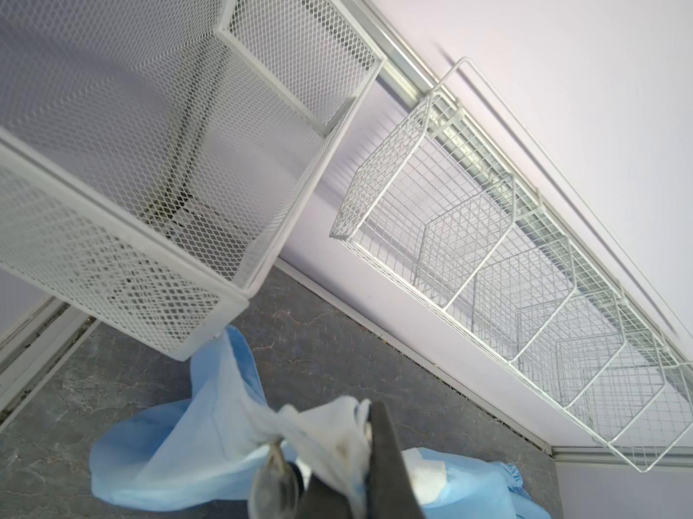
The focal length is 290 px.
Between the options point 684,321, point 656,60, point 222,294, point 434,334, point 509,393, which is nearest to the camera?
point 222,294

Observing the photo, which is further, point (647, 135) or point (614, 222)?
point (614, 222)

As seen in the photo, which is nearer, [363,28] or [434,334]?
[363,28]

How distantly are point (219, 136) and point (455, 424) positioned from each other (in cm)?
71.1

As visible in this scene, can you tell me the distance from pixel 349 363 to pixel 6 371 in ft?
1.50

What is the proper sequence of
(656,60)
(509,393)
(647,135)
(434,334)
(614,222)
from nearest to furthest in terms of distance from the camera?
(656,60) < (647,135) < (614,222) < (434,334) < (509,393)

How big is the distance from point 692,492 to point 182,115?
121.6 centimetres

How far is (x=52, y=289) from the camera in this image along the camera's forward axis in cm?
13.9

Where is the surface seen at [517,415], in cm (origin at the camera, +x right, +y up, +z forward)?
(46.5, -39.6, 78.8)

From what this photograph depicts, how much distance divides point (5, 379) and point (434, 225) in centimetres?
55.0

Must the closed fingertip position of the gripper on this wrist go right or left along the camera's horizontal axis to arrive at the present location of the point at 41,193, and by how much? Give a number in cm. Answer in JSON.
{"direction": "left", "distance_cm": 9.1}

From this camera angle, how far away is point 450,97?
29.3cm

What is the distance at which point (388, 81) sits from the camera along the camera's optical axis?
0.29 meters

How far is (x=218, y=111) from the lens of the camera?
1.294 feet

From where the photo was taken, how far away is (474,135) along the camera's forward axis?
296mm

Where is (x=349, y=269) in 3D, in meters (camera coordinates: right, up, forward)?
(0.007, -0.018, 0.557)

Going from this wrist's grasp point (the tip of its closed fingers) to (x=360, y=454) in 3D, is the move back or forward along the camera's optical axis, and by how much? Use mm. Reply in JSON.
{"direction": "back", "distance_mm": 23}

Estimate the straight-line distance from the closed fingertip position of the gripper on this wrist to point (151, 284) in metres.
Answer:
0.09

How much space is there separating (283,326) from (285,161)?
258mm

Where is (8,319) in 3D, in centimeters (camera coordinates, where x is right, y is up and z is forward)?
(-38.5, -6.4, 34.1)

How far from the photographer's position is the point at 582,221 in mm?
351

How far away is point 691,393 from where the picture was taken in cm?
49.2

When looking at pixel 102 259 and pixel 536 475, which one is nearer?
pixel 102 259

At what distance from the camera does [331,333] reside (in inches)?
22.20

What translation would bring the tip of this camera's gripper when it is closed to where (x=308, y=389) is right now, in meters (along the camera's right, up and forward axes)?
(-0.064, -0.155, 0.400)

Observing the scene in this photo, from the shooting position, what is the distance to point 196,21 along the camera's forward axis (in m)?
0.26

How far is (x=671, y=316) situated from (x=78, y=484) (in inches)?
30.37
